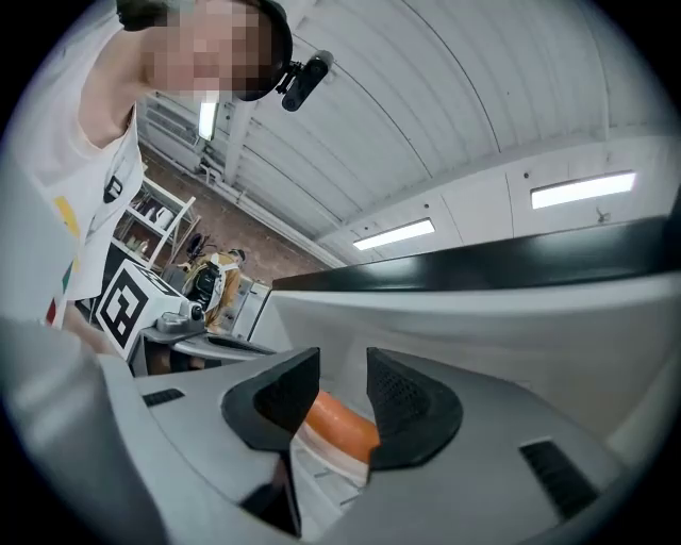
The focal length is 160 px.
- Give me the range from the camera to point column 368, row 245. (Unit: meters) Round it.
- 2.3 m
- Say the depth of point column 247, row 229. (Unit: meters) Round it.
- 2.6 m
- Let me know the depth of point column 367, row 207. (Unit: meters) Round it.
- 2.1 m
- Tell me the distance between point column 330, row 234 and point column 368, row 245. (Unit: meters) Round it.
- 0.8 m
